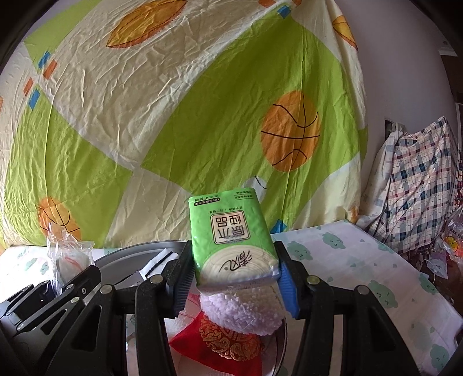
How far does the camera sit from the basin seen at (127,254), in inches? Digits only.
9.2
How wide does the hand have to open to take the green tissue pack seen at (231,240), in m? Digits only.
0.047
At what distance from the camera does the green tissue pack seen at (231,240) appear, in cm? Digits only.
10.1
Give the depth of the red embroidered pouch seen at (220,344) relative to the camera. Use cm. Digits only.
10.7
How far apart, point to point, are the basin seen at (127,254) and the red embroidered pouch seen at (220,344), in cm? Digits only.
20.1
